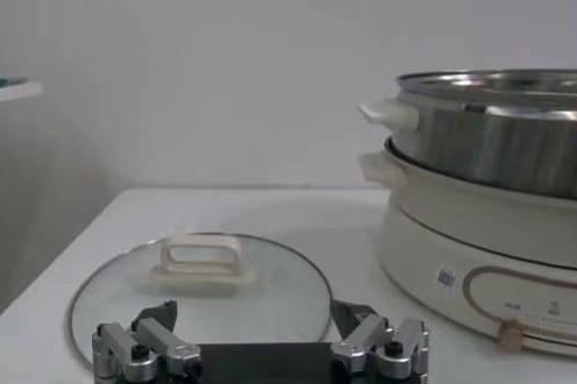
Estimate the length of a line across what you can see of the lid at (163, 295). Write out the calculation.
Physical span ≈ 28.5 cm
Edges: (72, 303), (326, 281)
Span in pixels = √((326 − 72)² + (303 − 281)²) = 255 px
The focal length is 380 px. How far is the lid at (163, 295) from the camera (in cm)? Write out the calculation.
Distance from the camera = focal length × physical span ÷ span in pixels = 380 × 28.5 ÷ 255 = 42.5 cm
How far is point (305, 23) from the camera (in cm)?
62.3
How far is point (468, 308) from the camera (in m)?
0.34
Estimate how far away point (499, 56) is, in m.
0.62
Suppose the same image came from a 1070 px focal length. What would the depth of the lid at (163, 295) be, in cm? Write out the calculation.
Distance from the camera = focal length × physical span ÷ span in pixels = 1070 × 28.5 ÷ 255 = 119.6 cm
